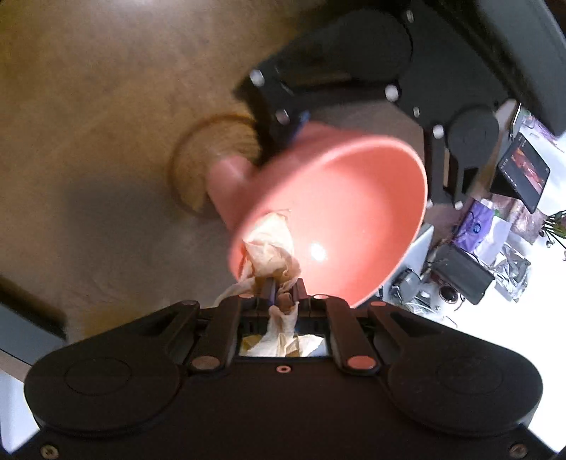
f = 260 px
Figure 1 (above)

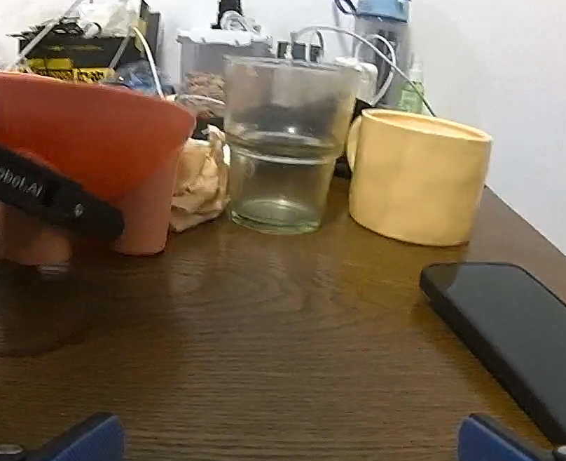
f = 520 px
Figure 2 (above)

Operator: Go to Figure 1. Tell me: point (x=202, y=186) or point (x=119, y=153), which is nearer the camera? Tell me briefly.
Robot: Depth-wise, of point (x=202, y=186) and point (x=119, y=153), the nearer is point (x=119, y=153).
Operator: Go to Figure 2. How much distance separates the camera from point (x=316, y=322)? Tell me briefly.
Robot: The camera depth at point (x=316, y=322) is 0.241 metres.
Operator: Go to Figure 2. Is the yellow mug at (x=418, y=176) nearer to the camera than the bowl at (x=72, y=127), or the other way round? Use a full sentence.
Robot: In the comparison between the bowl at (x=72, y=127) and the yellow mug at (x=418, y=176), the closer to the camera is the bowl.
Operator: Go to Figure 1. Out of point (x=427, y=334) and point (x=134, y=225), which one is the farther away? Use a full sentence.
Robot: From the camera's viewpoint, the farther of point (x=427, y=334) and point (x=134, y=225) is point (x=134, y=225).
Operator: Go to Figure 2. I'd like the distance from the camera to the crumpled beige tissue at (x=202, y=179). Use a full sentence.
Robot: Measured from the camera, the crumpled beige tissue at (x=202, y=179) is 0.325 metres away.
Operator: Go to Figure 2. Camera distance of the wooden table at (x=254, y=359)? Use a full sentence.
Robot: The camera depth at the wooden table at (x=254, y=359) is 0.210 metres.
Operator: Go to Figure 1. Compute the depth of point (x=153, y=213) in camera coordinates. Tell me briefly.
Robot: Point (x=153, y=213) is at a depth of 0.163 metres.
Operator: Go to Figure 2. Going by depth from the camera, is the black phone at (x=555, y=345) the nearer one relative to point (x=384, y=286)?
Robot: yes
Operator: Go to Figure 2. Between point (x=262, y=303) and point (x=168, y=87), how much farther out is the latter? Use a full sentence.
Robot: How much farther point (x=168, y=87) is than point (x=262, y=303) from the camera: 0.428 metres.
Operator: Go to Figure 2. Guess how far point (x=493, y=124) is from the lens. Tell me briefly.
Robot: Point (x=493, y=124) is at a depth of 0.810 metres.
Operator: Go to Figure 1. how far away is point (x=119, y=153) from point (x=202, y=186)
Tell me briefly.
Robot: The distance of point (x=202, y=186) from point (x=119, y=153) is about 0.065 metres.
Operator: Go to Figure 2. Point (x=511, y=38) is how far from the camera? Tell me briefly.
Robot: The distance from the camera to point (x=511, y=38) is 0.761 metres.
